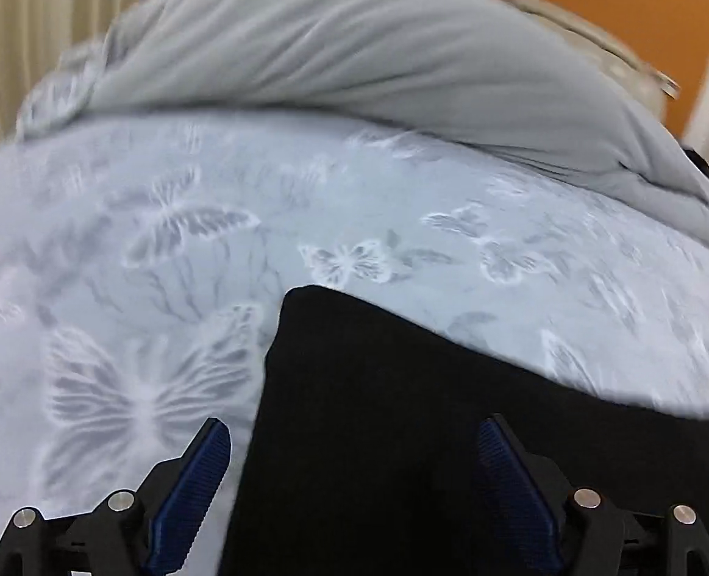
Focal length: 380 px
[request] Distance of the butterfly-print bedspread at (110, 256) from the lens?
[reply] 24 centimetres
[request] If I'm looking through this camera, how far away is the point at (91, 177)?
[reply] 33 centimetres
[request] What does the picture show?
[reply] A gripper with two blue-padded fingers is over a black cloth lying on a pale butterfly-print bed sheet, with bunched grey bedding behind it.
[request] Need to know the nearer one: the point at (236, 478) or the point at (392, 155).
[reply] The point at (236, 478)
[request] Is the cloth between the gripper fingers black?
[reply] Yes, it's black.
